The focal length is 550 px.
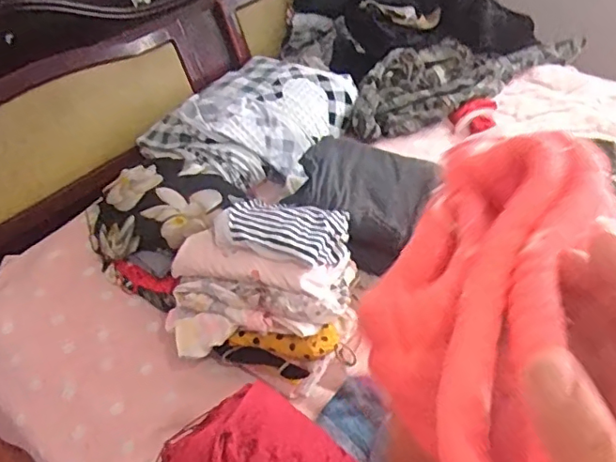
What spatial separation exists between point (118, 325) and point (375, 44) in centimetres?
102.9

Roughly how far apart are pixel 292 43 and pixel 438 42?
1.477 feet

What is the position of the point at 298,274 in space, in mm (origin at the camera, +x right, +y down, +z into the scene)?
(-17, 72, 915)

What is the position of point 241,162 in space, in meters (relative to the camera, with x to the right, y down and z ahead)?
(-0.153, -0.157, 1.277)

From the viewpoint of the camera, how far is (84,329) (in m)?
1.061

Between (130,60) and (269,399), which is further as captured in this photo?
(130,60)

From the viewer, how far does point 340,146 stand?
1116 millimetres

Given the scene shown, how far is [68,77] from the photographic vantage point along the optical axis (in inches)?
50.72

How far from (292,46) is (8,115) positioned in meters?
0.817

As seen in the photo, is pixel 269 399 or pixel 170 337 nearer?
pixel 269 399

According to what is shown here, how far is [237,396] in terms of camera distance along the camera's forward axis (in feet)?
2.692

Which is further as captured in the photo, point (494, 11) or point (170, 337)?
point (494, 11)

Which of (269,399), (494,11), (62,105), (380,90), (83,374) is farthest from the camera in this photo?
(494,11)

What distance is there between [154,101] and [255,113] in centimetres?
33.8

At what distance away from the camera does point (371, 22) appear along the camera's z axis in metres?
1.560

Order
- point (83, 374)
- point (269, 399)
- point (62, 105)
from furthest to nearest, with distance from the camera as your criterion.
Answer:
1. point (62, 105)
2. point (83, 374)
3. point (269, 399)

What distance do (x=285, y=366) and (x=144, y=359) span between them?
0.919 ft

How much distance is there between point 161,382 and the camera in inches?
39.13

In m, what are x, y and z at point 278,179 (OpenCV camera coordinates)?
(-0.069, -0.119, 1.291)

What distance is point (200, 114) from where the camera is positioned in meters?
1.292

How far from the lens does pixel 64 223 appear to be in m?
1.283

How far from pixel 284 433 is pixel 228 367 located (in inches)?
9.97

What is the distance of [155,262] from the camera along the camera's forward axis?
42.25 inches
